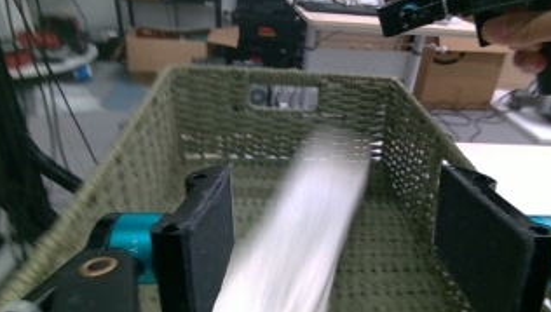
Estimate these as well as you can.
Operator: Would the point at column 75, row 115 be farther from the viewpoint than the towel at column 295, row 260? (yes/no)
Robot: Yes.
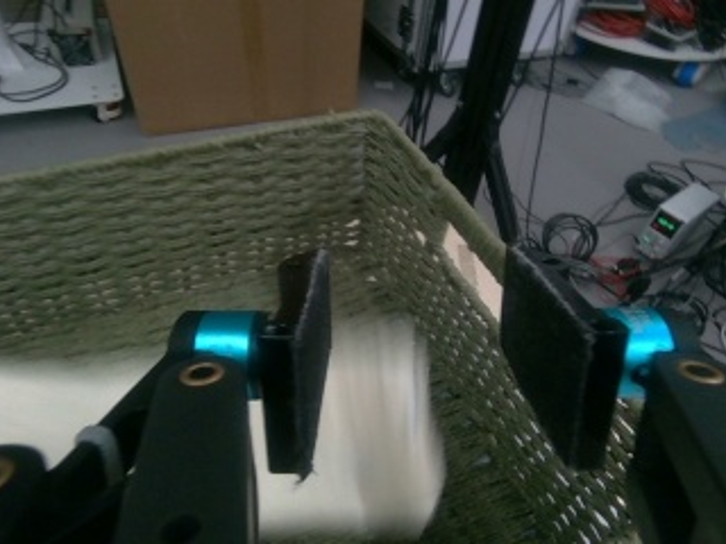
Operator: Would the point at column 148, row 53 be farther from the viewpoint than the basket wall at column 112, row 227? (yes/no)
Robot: Yes.
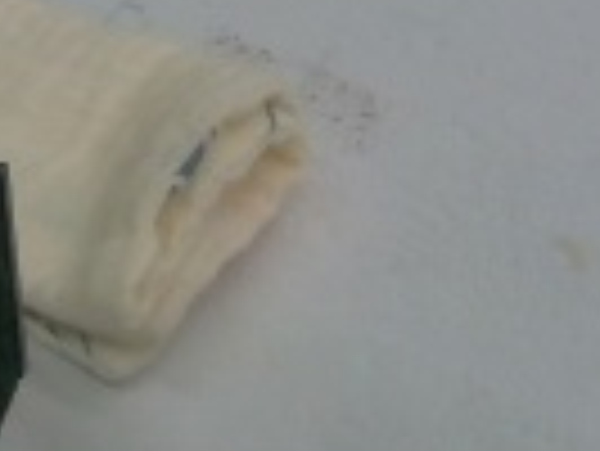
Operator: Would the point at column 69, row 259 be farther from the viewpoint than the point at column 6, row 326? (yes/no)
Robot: Yes.
